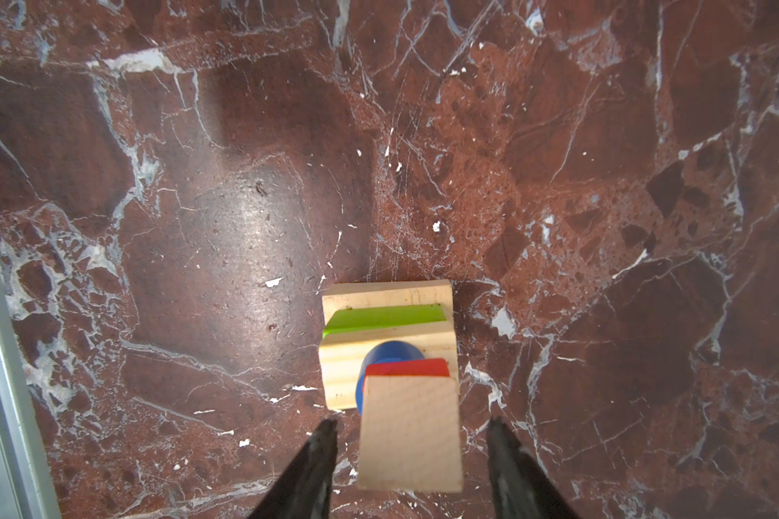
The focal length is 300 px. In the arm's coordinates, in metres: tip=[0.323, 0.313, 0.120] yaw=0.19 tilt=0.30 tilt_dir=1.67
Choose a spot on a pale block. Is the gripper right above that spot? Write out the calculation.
Pale block: pixel (410, 435)
Where the gripper would land: (404, 432)
Gap right in the image ≈ 0.002 m
Gap up in the image ≈ 0.004 m
Image right, in the arm's axes = (cos(yaw), sin(yaw)) = (cos(0.19), sin(0.19)) = (0.982, 0.189)
Image up, in the arm's axes = (-sin(yaw), cos(yaw)) = (-0.189, 0.982)
Move = gap right × image right + gap up × image up = 0.002 × (0.982, 0.189) + 0.004 × (-0.189, 0.982) = (0.001, 0.004) m
New position = tip + move = (0.323, 0.313) + (0.001, 0.004) = (0.324, 0.317) m
Length of the move = √(0.001² + 0.004²) = 0.004 m
Lined up (within 0.02 m)? 0.004 < 0.02, so yes
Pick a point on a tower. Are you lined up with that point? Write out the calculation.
Tower: pixel (345, 376)
Where the gripper would land: (404, 432)
Gap right in the image ≈ -0.025 m
Gap up in the image ≈ -0.002 m
Image right, in the arm's axes = (cos(yaw), sin(yaw)) = (cos(0.19), sin(0.19)) = (0.982, 0.189)
Image up, in the arm's axes = (-sin(yaw), cos(yaw)) = (-0.189, 0.982)
Move = gap right × image right + gap up × image up = -0.025 × (0.982, 0.189) + (-0.002) × (-0.189, 0.982) = (-0.024, -0.007) m
New position = tip + move = (0.323, 0.313) + (-0.024, -0.007) = (0.299, 0.306) m
Length of the move = √((-0.024)² + (-0.007)²) = 0.025 m
Lined up (within 0.02 m)? 0.025 ≥ 0.02, so no
